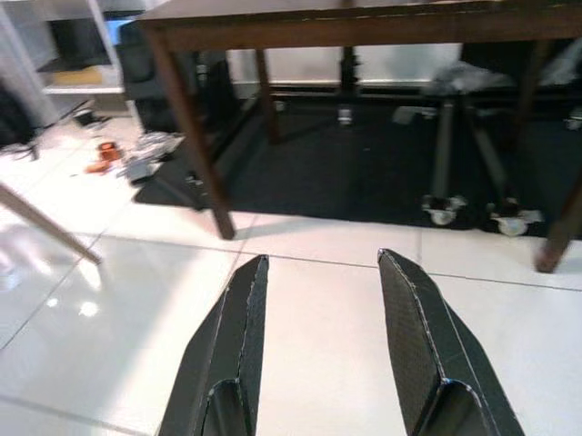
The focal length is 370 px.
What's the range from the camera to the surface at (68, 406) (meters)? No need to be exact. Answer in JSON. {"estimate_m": 0.87}
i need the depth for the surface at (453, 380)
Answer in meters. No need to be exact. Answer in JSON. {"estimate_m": 0.07}
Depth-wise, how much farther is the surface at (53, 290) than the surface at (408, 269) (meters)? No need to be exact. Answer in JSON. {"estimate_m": 1.05}
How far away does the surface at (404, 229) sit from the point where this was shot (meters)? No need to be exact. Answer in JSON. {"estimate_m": 1.16}
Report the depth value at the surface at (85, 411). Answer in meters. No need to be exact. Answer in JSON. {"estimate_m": 0.86}
